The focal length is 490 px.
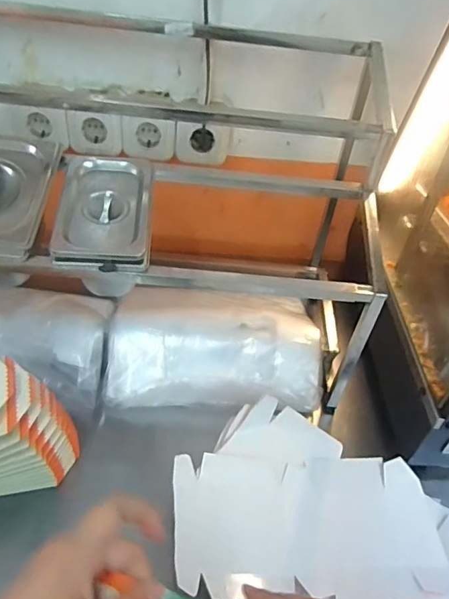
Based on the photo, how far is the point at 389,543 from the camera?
554mm

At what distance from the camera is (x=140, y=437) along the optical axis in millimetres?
893

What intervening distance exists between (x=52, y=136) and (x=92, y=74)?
0.11 meters

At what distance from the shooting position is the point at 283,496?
0.59m

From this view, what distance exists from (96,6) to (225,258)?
1.450ft

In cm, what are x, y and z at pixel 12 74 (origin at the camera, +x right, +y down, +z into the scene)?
(-31.5, -32.4, 76.8)

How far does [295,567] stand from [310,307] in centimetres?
49.2

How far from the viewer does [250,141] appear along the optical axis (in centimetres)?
83.9

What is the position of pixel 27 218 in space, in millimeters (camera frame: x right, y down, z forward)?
(-235, -89, 596)

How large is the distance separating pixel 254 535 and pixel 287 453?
0.400ft

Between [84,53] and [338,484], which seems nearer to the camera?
[338,484]

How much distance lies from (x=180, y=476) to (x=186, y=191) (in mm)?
514

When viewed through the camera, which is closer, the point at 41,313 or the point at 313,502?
the point at 313,502

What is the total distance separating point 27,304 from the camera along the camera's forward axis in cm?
72.2

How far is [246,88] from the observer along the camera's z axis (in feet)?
2.60

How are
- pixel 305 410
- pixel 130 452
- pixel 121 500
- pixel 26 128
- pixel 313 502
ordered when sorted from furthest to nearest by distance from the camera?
pixel 130 452 → pixel 26 128 → pixel 305 410 → pixel 313 502 → pixel 121 500

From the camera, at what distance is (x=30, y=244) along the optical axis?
57.5 cm

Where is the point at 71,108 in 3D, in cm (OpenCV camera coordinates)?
(-22.4, -26.7, 74.9)

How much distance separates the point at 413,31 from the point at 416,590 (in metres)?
0.73

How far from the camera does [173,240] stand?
94.8cm

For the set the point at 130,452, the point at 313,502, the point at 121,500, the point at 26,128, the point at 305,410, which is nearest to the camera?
the point at 121,500

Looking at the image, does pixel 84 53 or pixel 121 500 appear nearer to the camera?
pixel 121 500

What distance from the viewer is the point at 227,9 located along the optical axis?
28.36 inches
